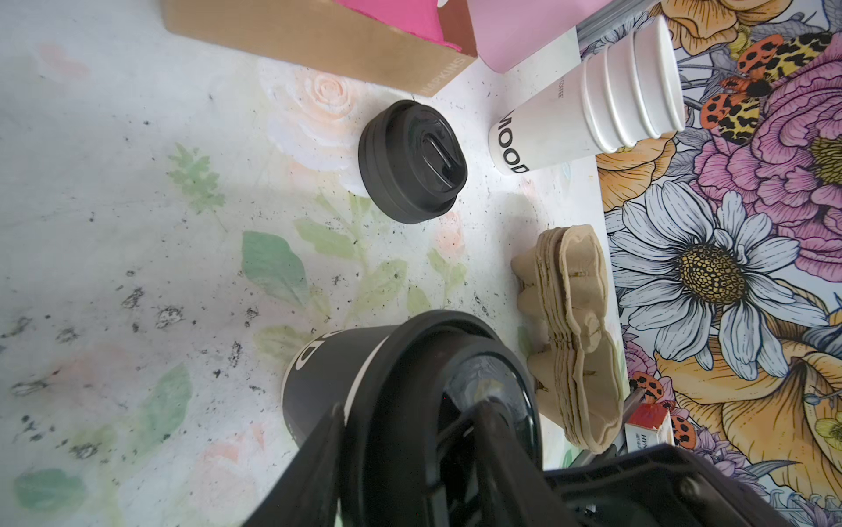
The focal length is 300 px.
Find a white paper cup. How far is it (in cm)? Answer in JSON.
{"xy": [656, 64], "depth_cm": 22.2}
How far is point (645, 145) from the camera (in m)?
0.60
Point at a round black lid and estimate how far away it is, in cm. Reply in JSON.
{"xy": [413, 169], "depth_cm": 20.8}
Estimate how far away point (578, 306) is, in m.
0.35
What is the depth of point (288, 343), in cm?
18.0
